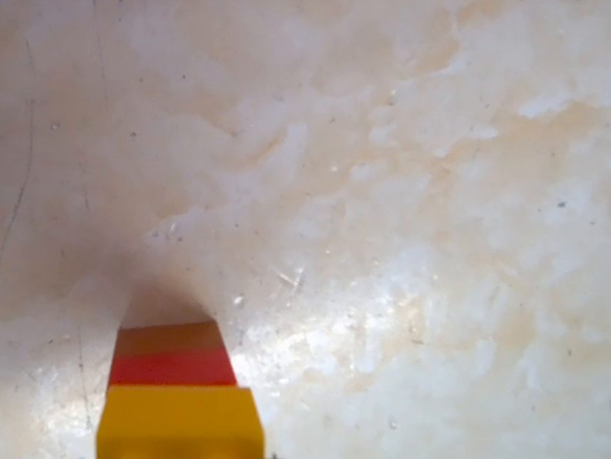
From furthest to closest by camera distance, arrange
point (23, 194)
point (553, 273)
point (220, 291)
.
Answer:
point (553, 273) → point (220, 291) → point (23, 194)

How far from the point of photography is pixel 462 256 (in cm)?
17.2

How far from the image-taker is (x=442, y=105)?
16.2cm

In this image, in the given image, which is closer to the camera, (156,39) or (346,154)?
(156,39)

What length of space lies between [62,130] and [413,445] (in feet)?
0.48

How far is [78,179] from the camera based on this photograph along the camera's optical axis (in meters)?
0.13

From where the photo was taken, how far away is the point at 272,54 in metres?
0.14

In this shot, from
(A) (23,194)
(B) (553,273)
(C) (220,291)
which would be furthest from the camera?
(B) (553,273)

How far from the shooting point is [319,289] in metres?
0.16

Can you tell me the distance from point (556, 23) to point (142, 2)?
124mm

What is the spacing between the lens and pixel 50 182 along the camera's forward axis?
0.13m

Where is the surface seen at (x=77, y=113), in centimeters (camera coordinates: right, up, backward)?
(-6.5, 3.2, -12.8)

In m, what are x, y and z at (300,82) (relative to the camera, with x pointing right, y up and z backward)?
(-0.003, 0.041, -0.147)

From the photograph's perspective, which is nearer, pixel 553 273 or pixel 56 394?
pixel 56 394

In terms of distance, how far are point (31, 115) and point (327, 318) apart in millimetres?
108

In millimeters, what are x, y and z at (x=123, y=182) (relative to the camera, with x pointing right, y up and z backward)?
(-54, 13, -135)

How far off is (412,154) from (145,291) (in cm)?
9.1

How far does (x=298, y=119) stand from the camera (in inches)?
5.85

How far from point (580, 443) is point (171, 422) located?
0.16 metres

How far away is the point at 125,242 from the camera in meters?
0.14

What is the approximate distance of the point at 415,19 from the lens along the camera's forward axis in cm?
15.5

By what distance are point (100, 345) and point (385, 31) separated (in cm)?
12.3
